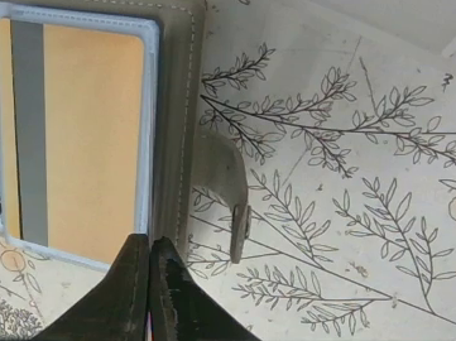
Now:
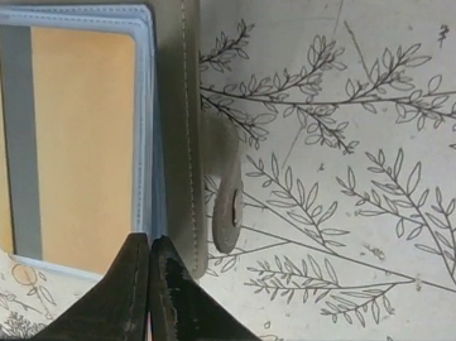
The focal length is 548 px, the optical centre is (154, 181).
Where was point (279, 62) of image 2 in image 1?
[294, 87]
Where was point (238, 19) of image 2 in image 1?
[260, 42]
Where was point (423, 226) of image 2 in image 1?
[406, 250]
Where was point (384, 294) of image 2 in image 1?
[362, 309]
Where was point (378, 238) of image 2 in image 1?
[363, 257]
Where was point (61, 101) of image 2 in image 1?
[79, 99]
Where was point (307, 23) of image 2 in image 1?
[325, 54]
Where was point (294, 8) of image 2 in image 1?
[315, 39]
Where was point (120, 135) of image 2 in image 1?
[134, 138]
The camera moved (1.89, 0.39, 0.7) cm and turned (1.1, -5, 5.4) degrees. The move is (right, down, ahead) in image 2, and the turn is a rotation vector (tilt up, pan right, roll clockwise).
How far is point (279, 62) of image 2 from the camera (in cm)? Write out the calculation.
Match in image 1: (294, 87)
Lens distortion: small
With the camera's turn undone = (294, 87) rotated by (-1.1, 5, -5.4) degrees = (336, 80)
Shift in x = 336 - 279 = 57 px
Pixels from centre = 336 - 154 = 182 px
Depth = (focal length * move right - pixels from centre * move ahead) / shift = (548 * 1.89 - 182 * 0.7) / 57 = (1035.72 - 127.4) / 57 = 908.32 / 57 = 15.9 cm
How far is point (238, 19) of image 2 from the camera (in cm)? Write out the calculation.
Match in image 1: (260, 42)
Lens distortion: small
With the camera's turn undone = (260, 42) rotated by (-1.1, 5, -5.4) degrees = (296, 39)
Shift in x = 296 - 238 = 58 px
Pixels from centre = 296 - 154 = 142 px
Depth = (focal length * move right - pixels from centre * move ahead) / shift = (548 * 1.89 - 142 * 0.7) / 58 = (1035.72 - 99.4) / 58 = 936.32 / 58 = 16.1 cm
